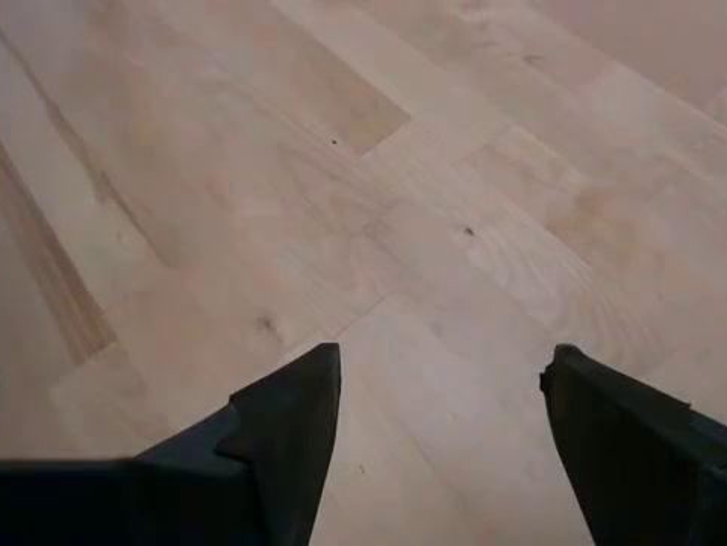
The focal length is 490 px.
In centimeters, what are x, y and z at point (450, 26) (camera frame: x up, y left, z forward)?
(19.2, -6.8, 37.7)

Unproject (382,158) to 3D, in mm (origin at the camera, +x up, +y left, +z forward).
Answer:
(77, -13, 330)

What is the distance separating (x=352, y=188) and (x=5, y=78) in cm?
32.2

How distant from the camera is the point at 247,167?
34.4cm

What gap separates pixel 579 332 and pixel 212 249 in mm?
225

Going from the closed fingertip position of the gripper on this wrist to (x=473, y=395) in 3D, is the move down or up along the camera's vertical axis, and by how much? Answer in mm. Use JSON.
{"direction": "down", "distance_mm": 45}

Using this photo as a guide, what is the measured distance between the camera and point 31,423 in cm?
28.5

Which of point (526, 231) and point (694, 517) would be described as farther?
point (526, 231)

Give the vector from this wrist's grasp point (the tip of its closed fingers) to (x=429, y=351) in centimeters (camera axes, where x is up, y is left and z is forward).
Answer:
(-2.3, -1.7, 15.9)

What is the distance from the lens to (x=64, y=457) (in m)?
0.273

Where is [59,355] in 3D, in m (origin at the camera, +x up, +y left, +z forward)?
(-0.049, 0.178, 0.302)

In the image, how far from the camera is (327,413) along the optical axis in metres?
0.091

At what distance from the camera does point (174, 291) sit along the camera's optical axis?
30.9cm

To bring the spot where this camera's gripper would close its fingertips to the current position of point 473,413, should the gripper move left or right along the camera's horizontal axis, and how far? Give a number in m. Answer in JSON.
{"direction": "right", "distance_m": 0.038}

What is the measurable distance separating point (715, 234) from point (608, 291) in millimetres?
76

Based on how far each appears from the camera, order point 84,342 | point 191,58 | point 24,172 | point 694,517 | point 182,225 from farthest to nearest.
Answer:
point 191,58
point 24,172
point 182,225
point 84,342
point 694,517

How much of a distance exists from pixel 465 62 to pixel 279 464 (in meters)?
0.354

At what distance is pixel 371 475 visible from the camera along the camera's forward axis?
0.800 feet

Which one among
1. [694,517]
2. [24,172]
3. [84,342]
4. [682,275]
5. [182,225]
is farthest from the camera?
[24,172]

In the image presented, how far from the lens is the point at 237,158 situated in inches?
13.74

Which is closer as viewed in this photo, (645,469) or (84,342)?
(645,469)

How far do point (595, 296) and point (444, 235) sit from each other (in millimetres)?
94

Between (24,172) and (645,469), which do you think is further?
(24,172)

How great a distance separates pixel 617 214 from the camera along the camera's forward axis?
28.5 centimetres

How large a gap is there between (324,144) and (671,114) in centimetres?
23.4

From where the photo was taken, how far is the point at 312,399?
0.079 meters

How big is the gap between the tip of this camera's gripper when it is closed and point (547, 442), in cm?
16.2
